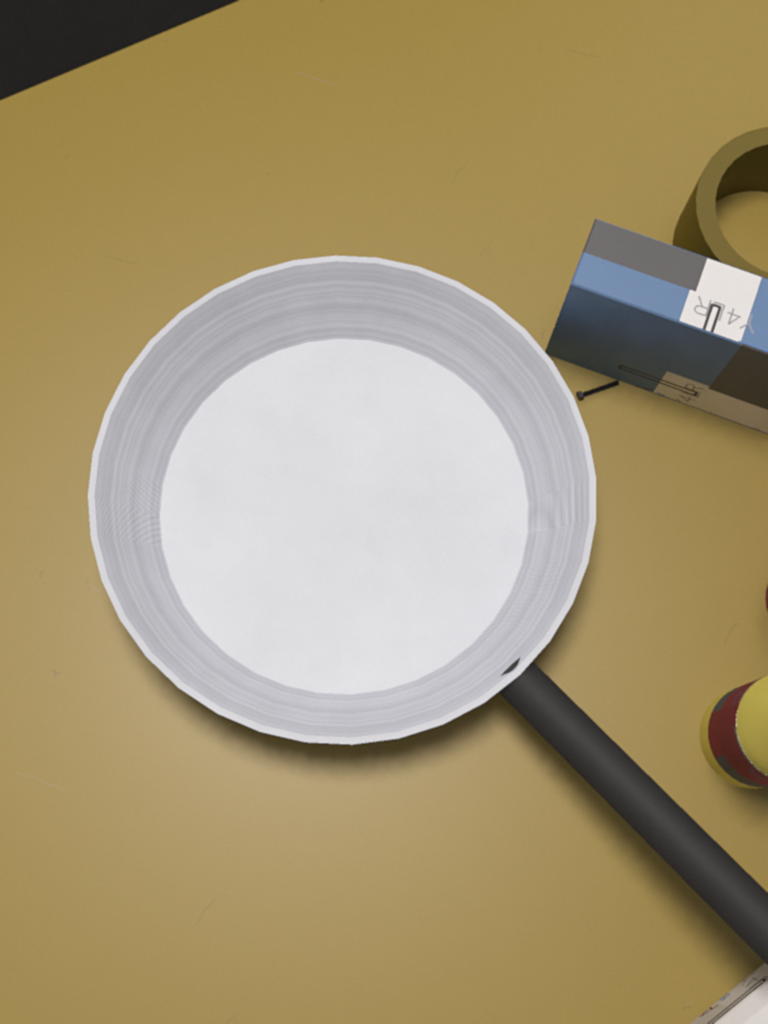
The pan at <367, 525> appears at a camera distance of 604 mm.
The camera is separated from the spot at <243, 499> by 606 mm.
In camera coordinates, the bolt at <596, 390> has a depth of 626 mm.
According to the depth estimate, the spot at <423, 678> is 582 mm from the camera.
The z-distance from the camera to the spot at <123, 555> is 569 mm.
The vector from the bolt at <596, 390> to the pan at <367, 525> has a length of 140 mm.
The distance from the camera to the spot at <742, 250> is 652 mm.
